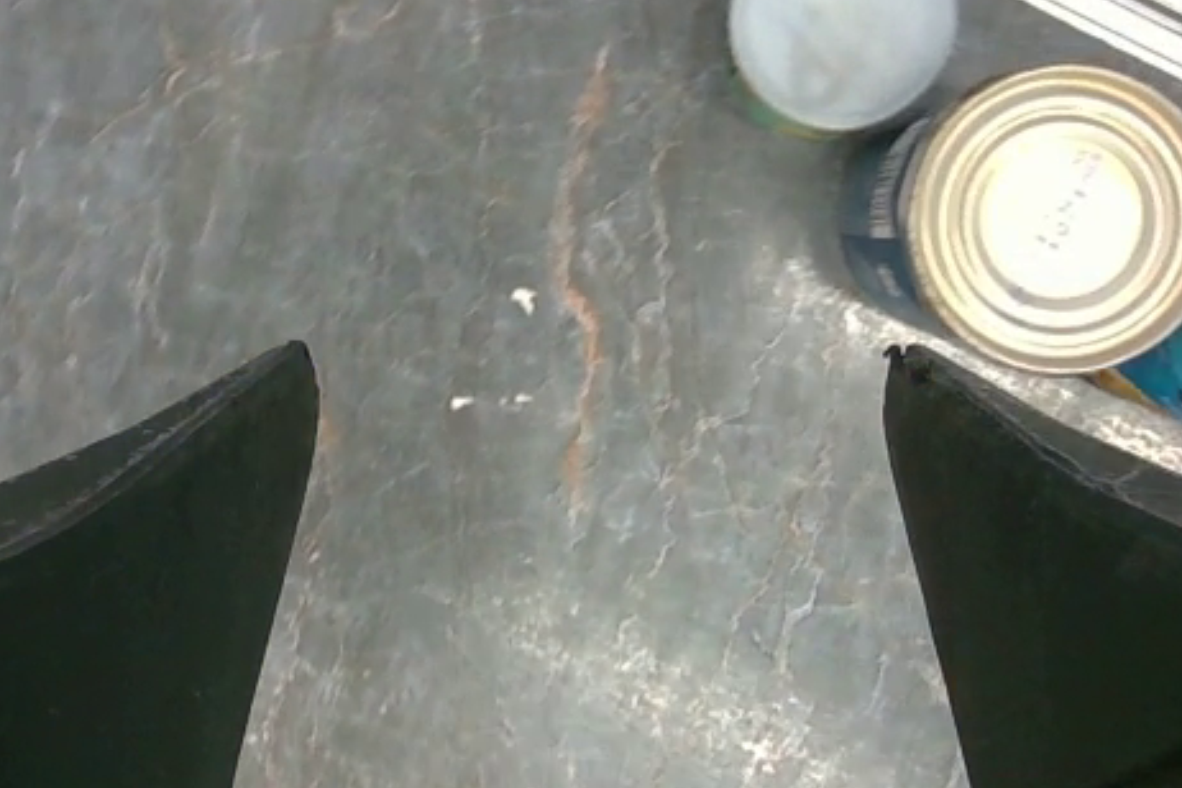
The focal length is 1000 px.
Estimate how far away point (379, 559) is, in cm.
39.2
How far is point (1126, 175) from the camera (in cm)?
26.1
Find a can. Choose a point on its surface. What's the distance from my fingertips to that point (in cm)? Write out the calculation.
Where the fingertips would meet: at (596, 382), depth ~ 14.9 cm
Can: at (1037, 221), depth ~ 26.4 cm
Forward = object depth - fingertip depth = 26.4 - 14.9 = 11.5 cm
Right of the fingertips ~ 11.5 cm
Down from the fingertips ~ -2.9 cm
Straight-line distance = sqrt(forward**2 + right**2 + down**2) = sqrt(11.5**2 + 11.5**2 + (-2.9)**2) = 16.5 cm
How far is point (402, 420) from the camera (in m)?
0.389
